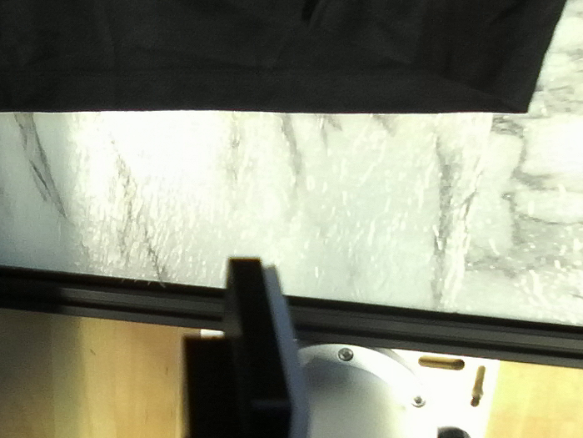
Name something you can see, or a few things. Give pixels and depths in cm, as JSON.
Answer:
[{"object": "hem", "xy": [246, 103], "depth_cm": 53.0}]

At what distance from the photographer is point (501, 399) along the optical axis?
593mm

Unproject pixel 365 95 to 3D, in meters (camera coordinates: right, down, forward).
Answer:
(0.039, -0.068, 0.525)

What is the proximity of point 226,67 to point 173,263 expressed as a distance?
0.422 feet

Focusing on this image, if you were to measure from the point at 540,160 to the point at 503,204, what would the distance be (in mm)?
31

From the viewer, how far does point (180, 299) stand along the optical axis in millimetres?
571

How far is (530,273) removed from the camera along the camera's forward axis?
560 mm

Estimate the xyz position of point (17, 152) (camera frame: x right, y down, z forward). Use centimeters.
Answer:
(-17.1, -4.2, 55.0)

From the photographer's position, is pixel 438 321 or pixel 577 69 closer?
pixel 577 69

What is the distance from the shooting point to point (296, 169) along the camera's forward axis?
54.5 centimetres

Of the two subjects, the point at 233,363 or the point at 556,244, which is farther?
the point at 556,244

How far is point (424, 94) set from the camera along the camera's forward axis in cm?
52.3

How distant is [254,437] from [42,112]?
469 millimetres

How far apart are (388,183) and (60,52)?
20.7 centimetres

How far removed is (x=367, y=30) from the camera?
514 millimetres

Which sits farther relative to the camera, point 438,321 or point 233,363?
point 438,321

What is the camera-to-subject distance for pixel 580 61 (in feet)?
1.70

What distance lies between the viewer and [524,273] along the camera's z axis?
0.56 meters
